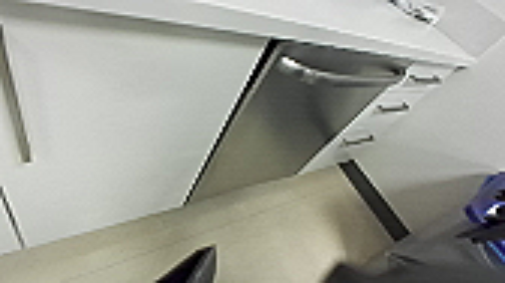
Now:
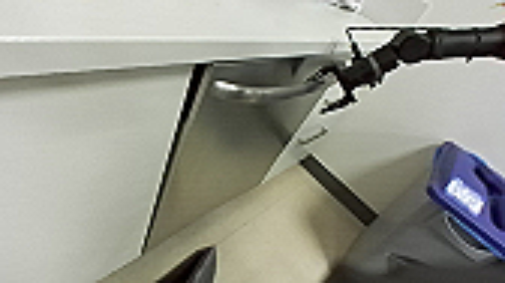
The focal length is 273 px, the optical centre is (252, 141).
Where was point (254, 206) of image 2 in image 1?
[286, 193]
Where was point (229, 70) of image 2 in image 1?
[296, 50]
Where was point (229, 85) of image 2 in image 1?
[293, 63]
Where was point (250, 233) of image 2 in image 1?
[279, 216]
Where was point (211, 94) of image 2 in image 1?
[277, 67]
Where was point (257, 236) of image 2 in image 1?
[284, 220]
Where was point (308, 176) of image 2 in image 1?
[344, 179]
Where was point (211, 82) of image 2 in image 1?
[279, 57]
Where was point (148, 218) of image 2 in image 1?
[198, 170]
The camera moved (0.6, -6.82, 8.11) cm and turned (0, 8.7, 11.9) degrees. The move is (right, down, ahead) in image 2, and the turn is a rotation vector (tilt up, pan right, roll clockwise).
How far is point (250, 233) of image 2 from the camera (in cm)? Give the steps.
In image 1: (279, 216)
Lens distortion: small
With the camera's turn undone = (279, 216) rotated by (0, -8.7, -11.9) degrees = (253, 213)
Disparity in y = 213 - 233 = -20 px
Pixels from centre = 213 - 141 = 72 px
Depth = (focal length * move down - pixels from centre * move ahead) / disparity = (273 * (-6.82) - 72 * 8.11) / (-20) = (-1861.86 - 583.92) / (-20) = -2445.78 / (-20) = 122.3 cm
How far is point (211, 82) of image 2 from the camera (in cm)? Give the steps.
In image 1: (279, 57)
Lens distortion: small
With the camera's turn undone = (279, 57) rotated by (0, -8.7, -11.9) degrees = (220, 57)
Disparity in y = 57 - 82 = -25 px
Pixels from centre = 57 - 141 = -84 px
Depth = (focal length * move down - pixels from centre * move ahead) / disparity = (273 * (-6.82) - (-84) * 8.11) / (-25) = (-1861.86 - (-681.24)) / (-25) = -1180.62 / (-25) = 47.2 cm
